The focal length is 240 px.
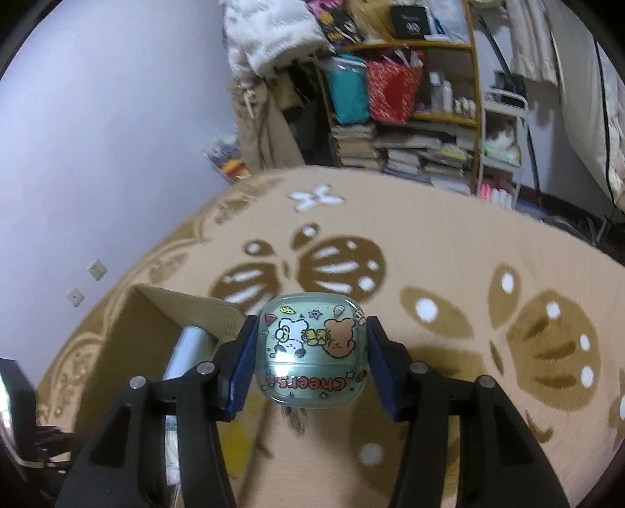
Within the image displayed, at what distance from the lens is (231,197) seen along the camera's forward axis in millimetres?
564

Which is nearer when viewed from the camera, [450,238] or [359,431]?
[359,431]

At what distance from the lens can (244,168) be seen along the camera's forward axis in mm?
1177

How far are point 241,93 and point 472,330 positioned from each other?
1207mm

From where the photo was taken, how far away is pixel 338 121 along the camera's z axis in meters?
0.970

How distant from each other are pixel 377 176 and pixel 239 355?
0.457m

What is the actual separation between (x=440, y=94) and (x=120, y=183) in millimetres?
1485

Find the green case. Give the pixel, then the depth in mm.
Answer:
(313,354), 99 mm

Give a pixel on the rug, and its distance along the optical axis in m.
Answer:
(449,258), 0.273 m

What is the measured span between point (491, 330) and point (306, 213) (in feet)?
1.062

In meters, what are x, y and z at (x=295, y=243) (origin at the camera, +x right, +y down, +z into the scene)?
(-0.024, -0.024, 0.351)

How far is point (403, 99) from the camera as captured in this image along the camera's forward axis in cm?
70.1

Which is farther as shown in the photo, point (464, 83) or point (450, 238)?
point (464, 83)

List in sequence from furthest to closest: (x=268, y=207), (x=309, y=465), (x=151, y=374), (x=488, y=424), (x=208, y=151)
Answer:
(x=208, y=151), (x=268, y=207), (x=151, y=374), (x=309, y=465), (x=488, y=424)

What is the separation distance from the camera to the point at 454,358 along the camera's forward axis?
0.636ft

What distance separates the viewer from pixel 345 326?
10.4 centimetres

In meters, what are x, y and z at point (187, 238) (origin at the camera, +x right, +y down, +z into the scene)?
(-0.266, -0.045, 0.469)

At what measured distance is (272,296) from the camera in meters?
0.295

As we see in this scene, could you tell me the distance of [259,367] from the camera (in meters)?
0.101
